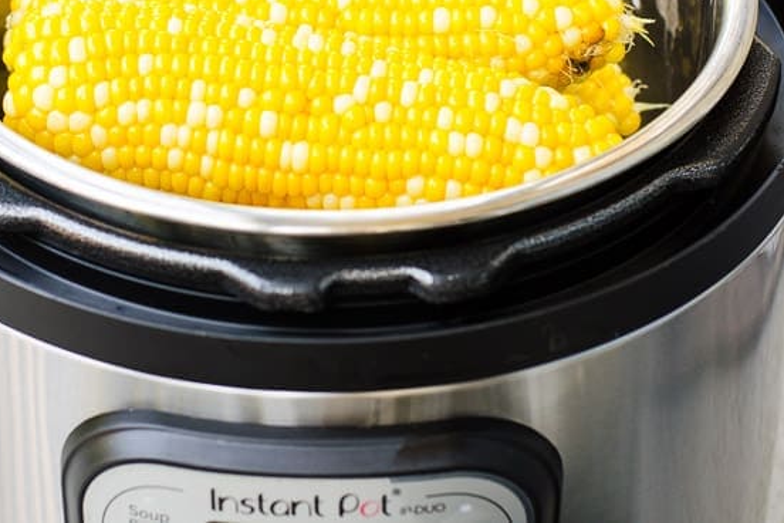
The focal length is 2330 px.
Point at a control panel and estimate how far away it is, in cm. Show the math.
Location: (296, 498)
Opposite edges: (87, 493), (526, 502)
Size in pixels = √((526 − 87)² + (502 − 493)²) = 439 px
True size ≈ 12.0 cm
Distance = focal length × true size ÷ size in pixels = 2330 × 12.0 ÷ 439 = 63.7 cm
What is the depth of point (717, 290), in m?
0.65
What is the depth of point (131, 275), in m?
0.63
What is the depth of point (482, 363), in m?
0.62
